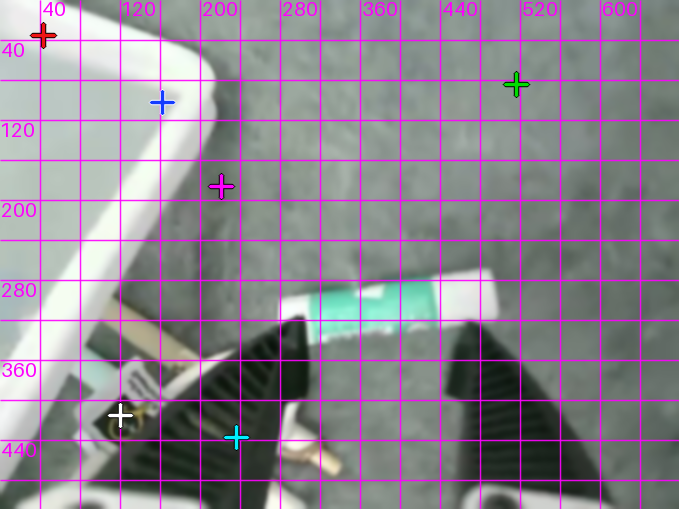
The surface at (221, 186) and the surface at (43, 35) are 0.121 m apart.
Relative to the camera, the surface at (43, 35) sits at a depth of 0.258 m.
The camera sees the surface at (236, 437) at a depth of 0.095 m.
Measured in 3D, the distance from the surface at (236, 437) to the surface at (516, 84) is 0.187 m.
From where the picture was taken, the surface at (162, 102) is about 0.245 m away.
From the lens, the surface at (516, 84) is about 0.220 m away.
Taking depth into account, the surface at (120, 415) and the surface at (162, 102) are 0.138 m apart.
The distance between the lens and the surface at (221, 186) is 0.233 m.
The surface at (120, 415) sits 0.218 m from the camera.
